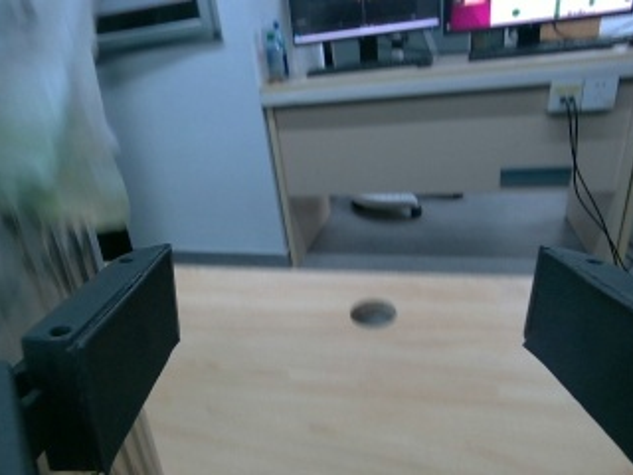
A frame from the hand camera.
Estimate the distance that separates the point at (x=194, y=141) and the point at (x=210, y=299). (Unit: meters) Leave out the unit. 1.3
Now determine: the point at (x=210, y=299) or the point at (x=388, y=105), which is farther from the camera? point at (x=388, y=105)
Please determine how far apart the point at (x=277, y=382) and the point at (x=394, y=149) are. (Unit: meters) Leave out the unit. 1.2
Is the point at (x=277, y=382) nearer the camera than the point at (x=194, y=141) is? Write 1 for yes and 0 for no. 1
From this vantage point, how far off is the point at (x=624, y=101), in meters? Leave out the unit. 1.2
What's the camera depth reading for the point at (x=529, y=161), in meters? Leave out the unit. 1.4
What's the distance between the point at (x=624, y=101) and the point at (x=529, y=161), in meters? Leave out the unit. 0.3
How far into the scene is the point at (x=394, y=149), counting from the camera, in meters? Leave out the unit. 1.5
